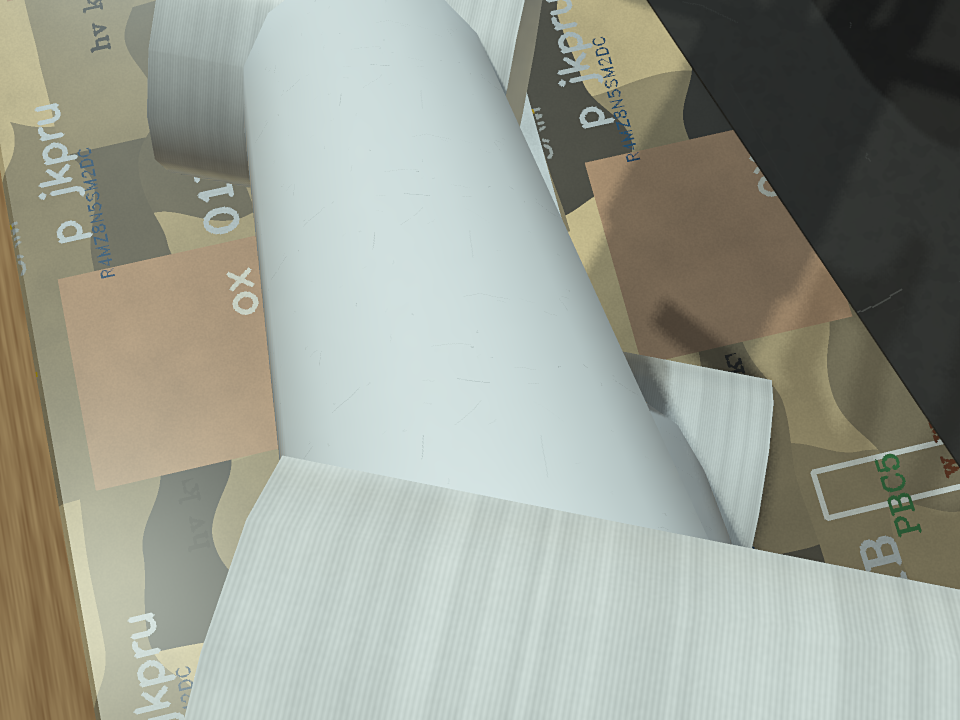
[INFO] true distance the point at <904, 187> to the point at <428, 307>: 443 mm
[INFO] depth of the point at <428, 307>: 252 mm
[INFO] distance camera to the point at <367, 212>: 282 mm
[INFO] additional distance the point at <774, 548> beyond the point at <758, 475>: 183 mm
[INFO] range the point at <758, 475> to the point at <853, 704>: 267 mm
